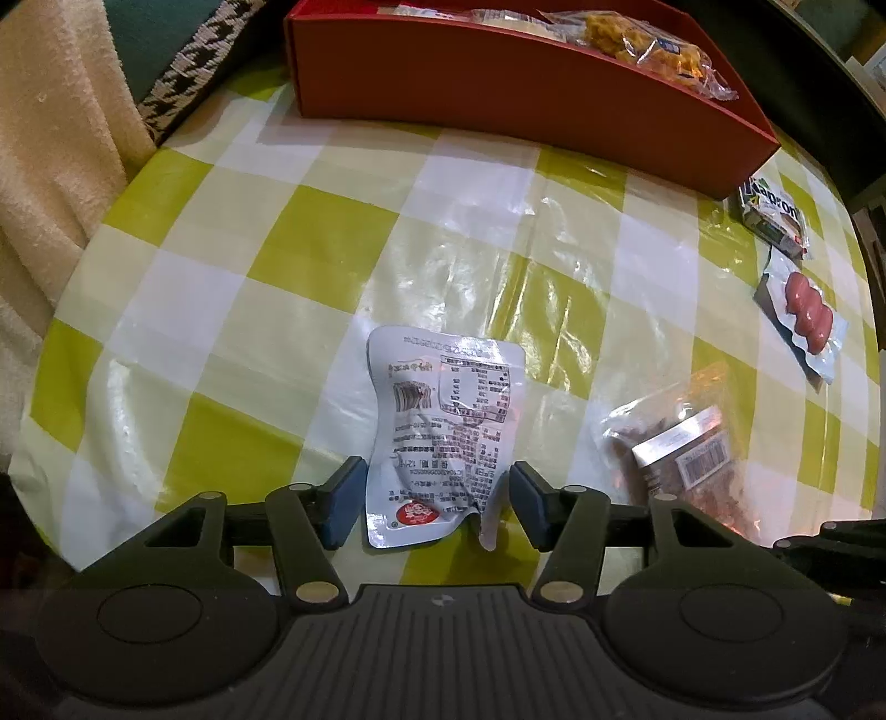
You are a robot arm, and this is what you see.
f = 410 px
Question: Quick check: is the white pouch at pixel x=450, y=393 more than 0.1 m wide?
Answer: No

Question: Going by the image alone, is the barcode label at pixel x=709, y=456 on the right or the left of the red box at pixel x=361, y=63?
Answer: Right

Question: The barcode label doesn't move. Which way, right or left, does the white pouch need to travel in the image to reach it?
Answer: Right

